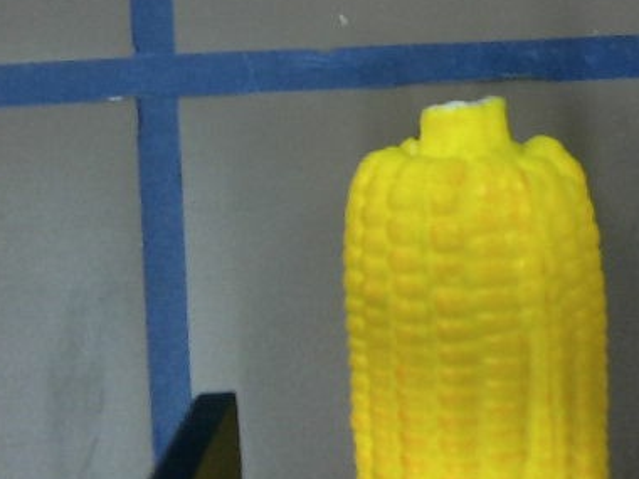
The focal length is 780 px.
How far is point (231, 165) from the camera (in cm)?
18.1
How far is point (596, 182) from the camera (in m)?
0.179
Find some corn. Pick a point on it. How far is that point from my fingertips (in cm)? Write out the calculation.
Where the fingertips would meet: pixel (472, 406), depth ≈ 16.0 cm
Corn: pixel (475, 283), depth ≈ 13.8 cm
Forward = object depth - fingertip depth = 13.8 - 16.0 = -2.2 cm
Right of the fingertips ≈ -0.1 cm
Down from the fingertips ≈ -3.0 cm
Total distance = sqrt(forward^2 + right^2 + down^2) = sqrt((-2.2)^2 + (-0.1)^2 + (-3.0)^2) = 3.7 cm
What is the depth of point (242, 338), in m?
0.183
